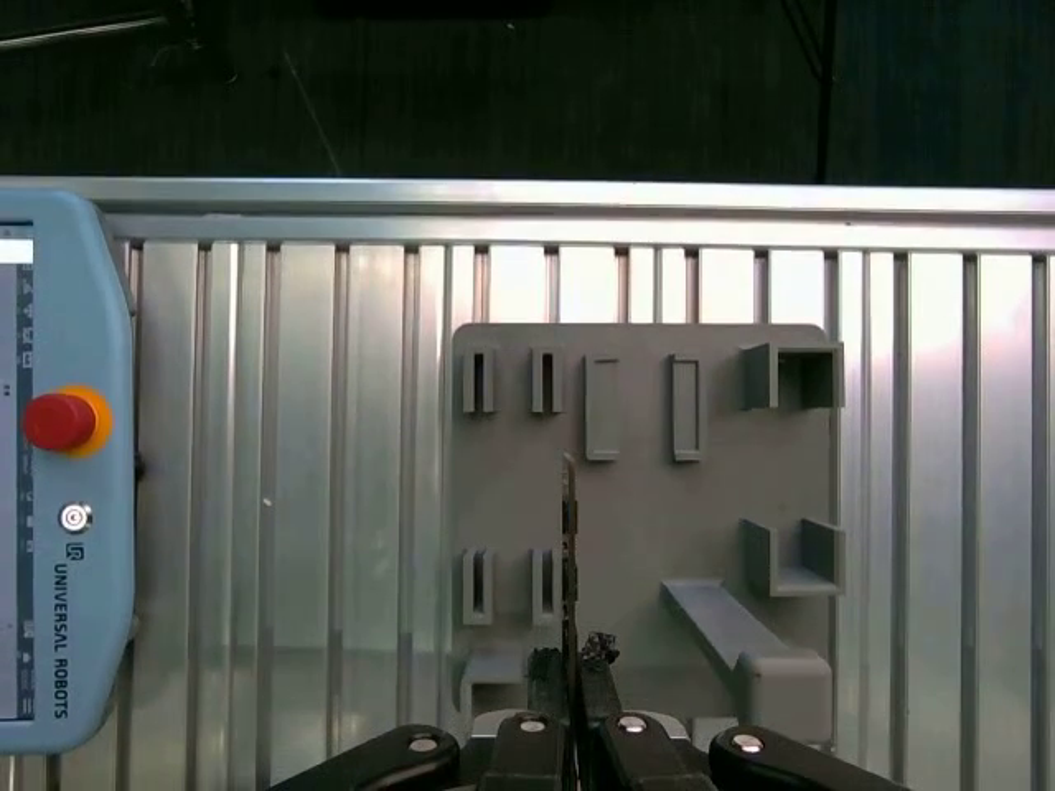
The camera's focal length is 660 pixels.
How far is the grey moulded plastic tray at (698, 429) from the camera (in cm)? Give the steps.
Real size ~ 20.0 cm
Edge pixels: (452, 533), (841, 533)
Apparent size = 841 - 452 = 389 px
Depth = focal length * real size / apparent size = 660 * 20.0 / 389 = 33.9 cm
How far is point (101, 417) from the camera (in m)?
0.329
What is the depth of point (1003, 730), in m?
0.363
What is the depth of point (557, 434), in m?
0.357
